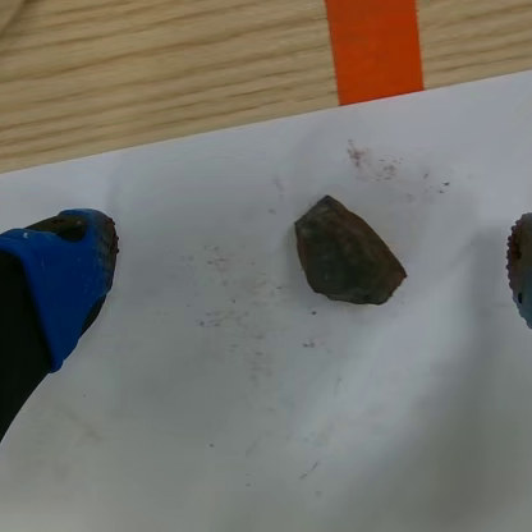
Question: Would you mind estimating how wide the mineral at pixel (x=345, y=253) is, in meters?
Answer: 0.027

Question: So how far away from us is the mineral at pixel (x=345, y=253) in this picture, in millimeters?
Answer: 108

